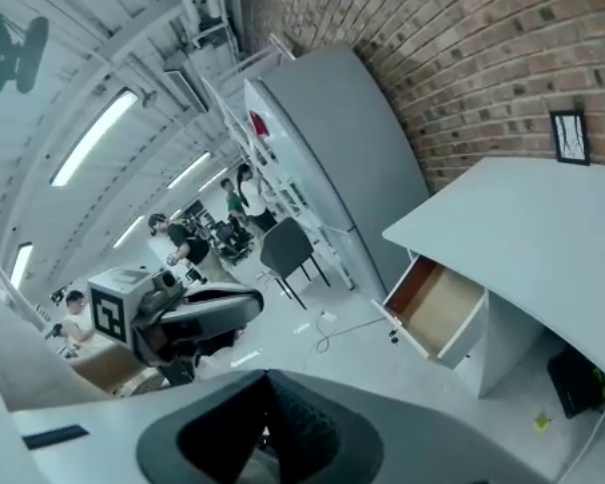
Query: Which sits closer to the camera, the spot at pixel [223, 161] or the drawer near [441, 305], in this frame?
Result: the drawer near [441, 305]
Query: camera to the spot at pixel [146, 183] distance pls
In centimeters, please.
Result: 345.9 centimeters
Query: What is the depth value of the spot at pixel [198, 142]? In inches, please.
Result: 143.4 inches
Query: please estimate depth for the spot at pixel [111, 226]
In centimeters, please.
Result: 327.4 centimeters
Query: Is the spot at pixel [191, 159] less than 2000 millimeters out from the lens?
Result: no
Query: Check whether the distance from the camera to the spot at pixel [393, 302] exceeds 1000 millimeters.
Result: no
